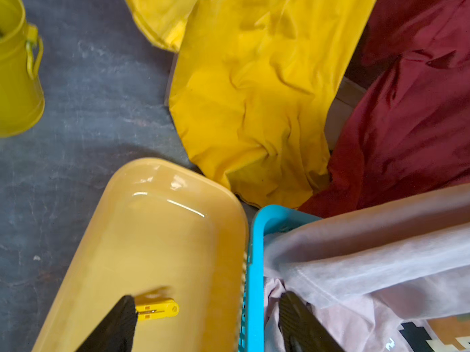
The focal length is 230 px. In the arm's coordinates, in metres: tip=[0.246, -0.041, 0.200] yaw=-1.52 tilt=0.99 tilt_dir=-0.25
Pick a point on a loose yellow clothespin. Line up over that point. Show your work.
Loose yellow clothespin: at (159, 310)
Going straight down, the gripper lands at: (138, 298)
Offset right in the image ~ 0.021 m
Offset up in the image ~ -0.009 m
Image right, in the arm's axes = (cos(yaw), sin(yaw)) = (cos(-1.52), sin(-1.52)) = (0.051, -0.999)
Image up, in the arm's axes = (-sin(yaw), cos(yaw)) = (0.999, 0.051)
Move = offset right * image right + offset up * image up = 0.021 * (0.051, -0.999) + (-0.009) * (0.999, 0.051) = (-0.008, -0.021) m
New position = tip + move = (0.246, -0.041) + (-0.008, -0.021) = (0.238, -0.062) m
Length of the move = sqrt((-0.008)**2 + (-0.021)**2) = 0.022 m
Lined up already (within 0.02 m)? 0.022 >= 0.02, so no
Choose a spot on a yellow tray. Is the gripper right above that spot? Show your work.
Yellow tray: at (166, 242)
Going straight down, the gripper lands at: (138, 298)
Offset right in the image ~ 0.027 m
Offset up in the image ~ 0.060 m
Image right, in the arm's axes = (cos(yaw), sin(yaw)) = (cos(-1.52), sin(-1.52)) = (0.051, -0.999)
Image up, in the arm's axes = (-sin(yaw), cos(yaw)) = (0.999, 0.051)
Move = offset right * image right + offset up * image up = 0.027 * (0.051, -0.999) + 0.060 * (0.999, 0.051) = (0.061, -0.024) m
New position = tip + move = (0.246, -0.041) + (0.061, -0.024) = (0.307, -0.065) m
Length of the move = sqrt(0.061**2 + (-0.024)**2) = 0.066 m
Lined up (within 0.02 m)? 0.066 >= 0.02, so no
